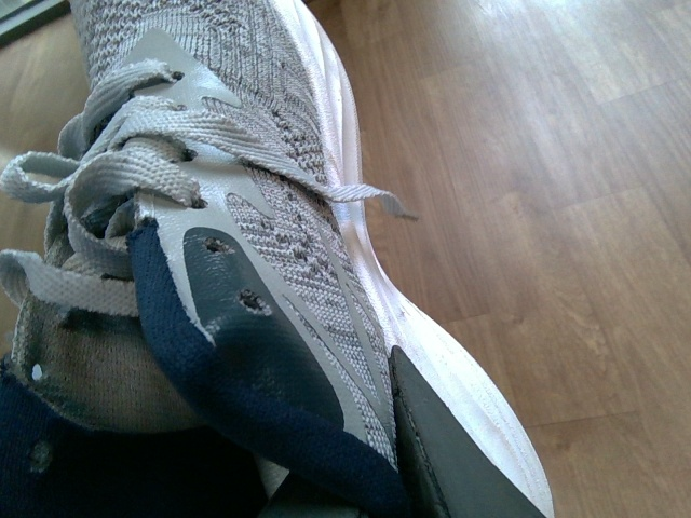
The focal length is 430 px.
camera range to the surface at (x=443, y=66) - 694 mm
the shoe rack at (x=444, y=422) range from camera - Shoe rack not visible
